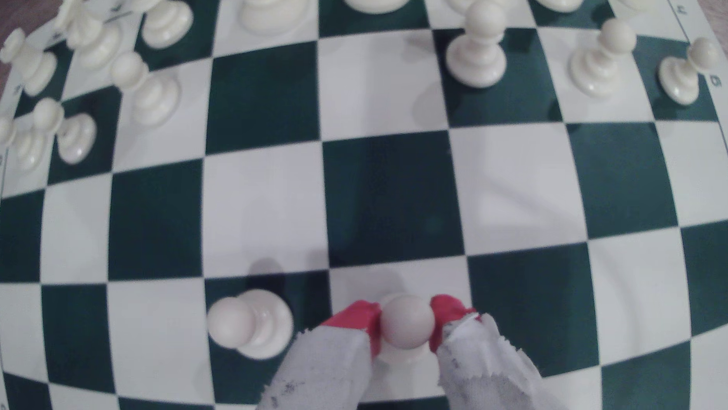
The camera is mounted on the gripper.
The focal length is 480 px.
1. Is it more than 20 centimetres from the camera to point (553, 99)? Reply YES or NO.
NO.
2. Depth reading at point (330, 150)?
Around 13.6 centimetres.
3. Tell me the distance between the camera and point (31, 268).
Around 13.3 centimetres.
4. how far apart point (553, 99) and point (707, 258)
Around 7.6 centimetres.
5. What depth does the camera see point (124, 224) at?
Around 13.5 centimetres.
6. Depth reading at point (63, 305)?
Around 12.9 centimetres.
